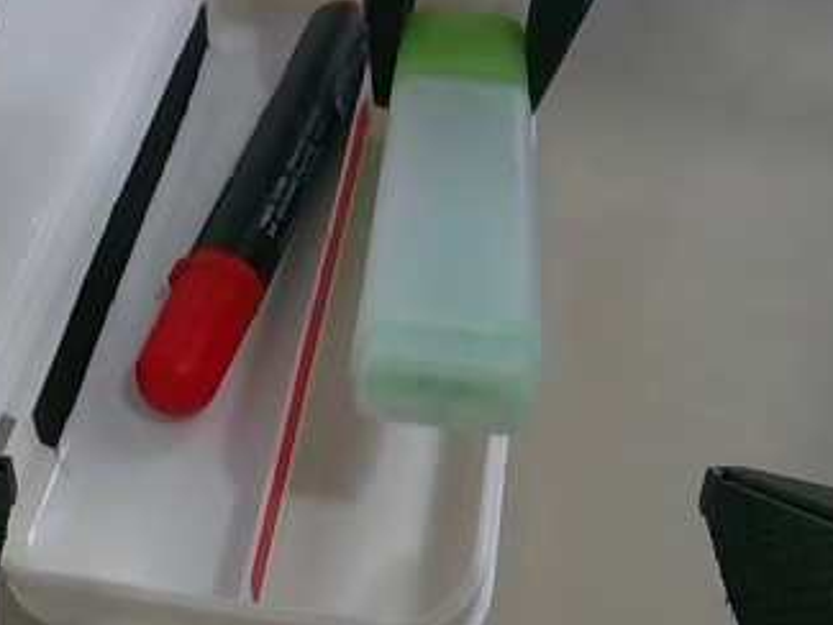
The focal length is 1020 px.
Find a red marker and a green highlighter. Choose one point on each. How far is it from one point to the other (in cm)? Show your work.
Red marker: at (219, 288), depth: about 20.8 cm
Green highlighter: at (452, 347), depth: about 14.6 cm
Difference across the image: about 4.1 cm
Depth difference = 20.8 - 14.6 = 6.2 cm
Distance = sqrt(difference across the image^2 + depth difference^2) = sqrt(4.1^2 + 6.2^2) = 7.4 cm
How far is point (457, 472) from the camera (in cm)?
19.2
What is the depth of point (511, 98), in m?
0.177
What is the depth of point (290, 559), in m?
0.189
